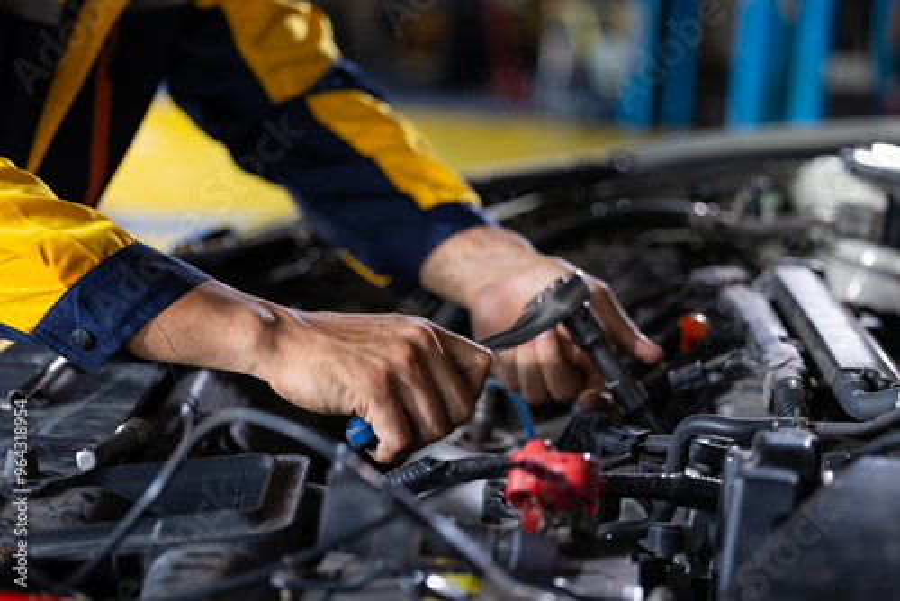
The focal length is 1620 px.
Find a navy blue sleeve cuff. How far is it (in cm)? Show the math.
Pixel: (114, 304)
Edges: (44, 346), (182, 261)
Size in the image = sqrt((182 - 44)^2 + (346 - 261)^2) = 162 px
Real size ≈ 11.5 cm
Depth = focal length * real size / size in the image = 1620 * 11.5 / 162 = 115.0 cm
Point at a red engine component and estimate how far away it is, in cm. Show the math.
Pixel: (551, 483)
Edges: (506, 484), (602, 481)
Size in the image = sqrt((602 - 506)^2 + (484 - 481)^2) = 96 px
Real size ≈ 6.1 cm
Depth = focal length * real size / size in the image = 1620 * 6.1 / 96 = 102.9 cm
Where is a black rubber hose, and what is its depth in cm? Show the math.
Pixel: (447, 472)
Edges: (384, 479), (508, 465)
Size in the image = sqrt((508 - 384)^2 + (479 - 465)^2) = 125 px
Real size ≈ 8.8 cm
Depth = focal length * real size / size in the image = 1620 * 8.8 / 125 = 114.0 cm
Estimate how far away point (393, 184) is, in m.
1.605
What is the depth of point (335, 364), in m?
1.130
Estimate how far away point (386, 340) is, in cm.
115.0
